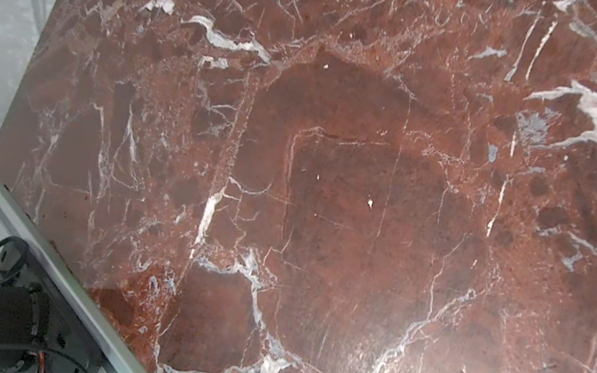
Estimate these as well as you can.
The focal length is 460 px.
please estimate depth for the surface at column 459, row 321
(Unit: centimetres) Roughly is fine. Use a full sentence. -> The distance between the lens and the surface at column 459, row 321 is 22 cm.
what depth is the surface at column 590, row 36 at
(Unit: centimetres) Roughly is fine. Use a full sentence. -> The surface at column 590, row 36 is at a depth of 20 cm.
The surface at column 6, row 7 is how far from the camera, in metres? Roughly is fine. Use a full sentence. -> In camera coordinates, the surface at column 6, row 7 has a depth of 0.67 m.
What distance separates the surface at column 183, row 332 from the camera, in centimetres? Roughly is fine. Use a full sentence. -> The range from the camera to the surface at column 183, row 332 is 36 cm.
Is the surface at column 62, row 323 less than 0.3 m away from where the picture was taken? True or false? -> False.
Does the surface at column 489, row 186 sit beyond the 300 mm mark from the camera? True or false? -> False.
